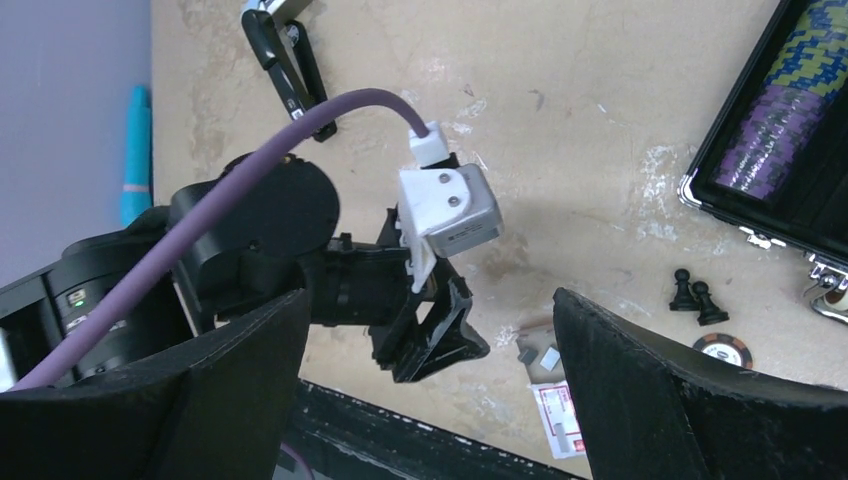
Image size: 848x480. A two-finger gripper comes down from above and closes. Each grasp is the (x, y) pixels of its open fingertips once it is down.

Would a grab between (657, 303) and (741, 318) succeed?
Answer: Yes

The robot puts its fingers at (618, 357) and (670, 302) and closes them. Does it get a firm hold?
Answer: No

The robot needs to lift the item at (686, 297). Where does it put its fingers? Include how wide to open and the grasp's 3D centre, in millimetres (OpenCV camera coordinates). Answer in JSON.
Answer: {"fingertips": [[656, 279], [737, 321]], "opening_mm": 61, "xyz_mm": [202, 41, 330]}

